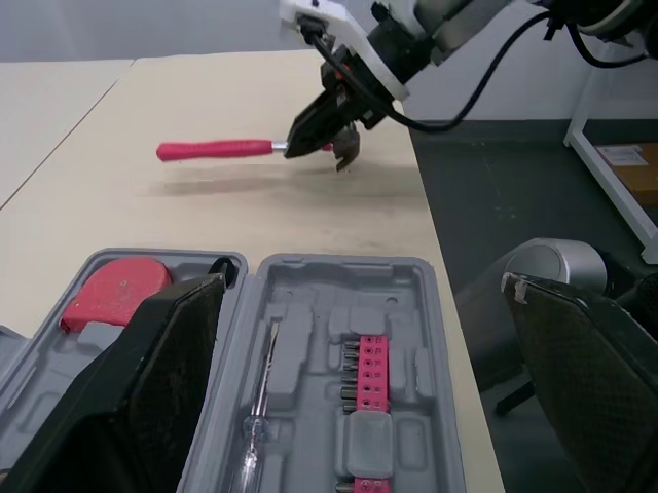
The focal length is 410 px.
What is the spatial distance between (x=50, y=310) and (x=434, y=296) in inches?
9.63

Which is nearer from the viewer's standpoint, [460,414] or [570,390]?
[570,390]

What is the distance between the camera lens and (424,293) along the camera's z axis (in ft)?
0.855

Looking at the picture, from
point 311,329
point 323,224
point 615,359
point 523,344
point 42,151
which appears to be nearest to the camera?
point 615,359

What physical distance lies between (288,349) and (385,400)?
6.1cm

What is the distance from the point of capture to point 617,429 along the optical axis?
2.50 inches

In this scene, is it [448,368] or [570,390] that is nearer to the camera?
[570,390]

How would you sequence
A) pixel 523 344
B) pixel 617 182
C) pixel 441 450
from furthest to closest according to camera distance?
pixel 617 182 > pixel 441 450 > pixel 523 344

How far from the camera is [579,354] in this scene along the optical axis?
2.87 inches

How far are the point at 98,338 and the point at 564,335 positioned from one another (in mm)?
252

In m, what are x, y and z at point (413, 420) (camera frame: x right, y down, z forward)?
(0.043, 0.091, 0.211)

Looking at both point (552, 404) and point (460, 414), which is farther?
point (460, 414)

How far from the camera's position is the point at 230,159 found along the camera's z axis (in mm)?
405

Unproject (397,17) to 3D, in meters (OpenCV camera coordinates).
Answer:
(0.045, -0.159, 0.279)

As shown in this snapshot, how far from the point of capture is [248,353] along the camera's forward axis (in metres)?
0.230

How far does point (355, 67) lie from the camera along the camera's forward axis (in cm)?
29.7

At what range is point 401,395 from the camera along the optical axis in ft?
0.707

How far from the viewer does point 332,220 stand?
33.7 centimetres

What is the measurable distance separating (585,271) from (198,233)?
32.6 centimetres

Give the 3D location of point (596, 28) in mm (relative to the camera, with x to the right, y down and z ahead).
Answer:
(183, -151, 278)

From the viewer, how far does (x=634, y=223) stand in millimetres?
1140

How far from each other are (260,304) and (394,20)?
0.216 meters

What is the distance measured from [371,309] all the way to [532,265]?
0.202m
